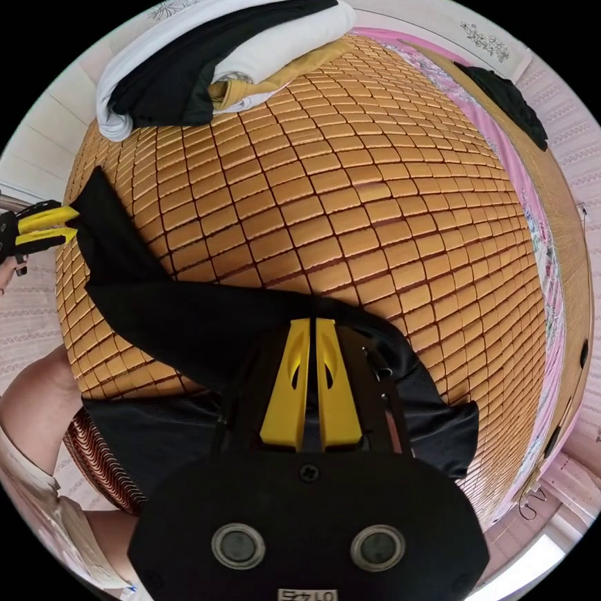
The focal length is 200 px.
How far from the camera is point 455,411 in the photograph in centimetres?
15.8

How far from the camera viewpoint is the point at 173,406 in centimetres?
14.6

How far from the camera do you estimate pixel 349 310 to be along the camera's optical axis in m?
0.155

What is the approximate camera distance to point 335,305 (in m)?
0.156

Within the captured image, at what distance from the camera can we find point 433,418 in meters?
0.158

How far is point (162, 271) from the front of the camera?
0.150m

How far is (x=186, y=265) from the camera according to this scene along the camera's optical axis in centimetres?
15.3

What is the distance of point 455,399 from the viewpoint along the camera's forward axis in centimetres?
16.1

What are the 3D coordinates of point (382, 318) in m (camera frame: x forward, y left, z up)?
(0.156, -0.069, -0.015)

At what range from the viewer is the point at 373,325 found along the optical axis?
0.503ft
